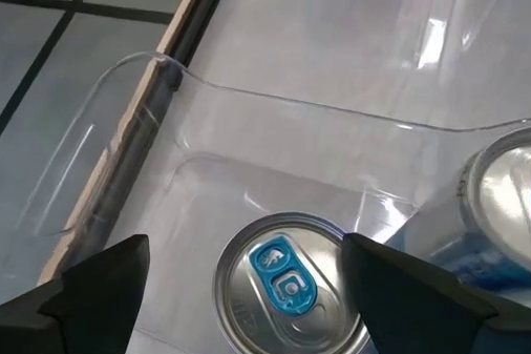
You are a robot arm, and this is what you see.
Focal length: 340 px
how much distance between gripper fingers and the silver can at x=480, y=230 approx. 7.0 centimetres
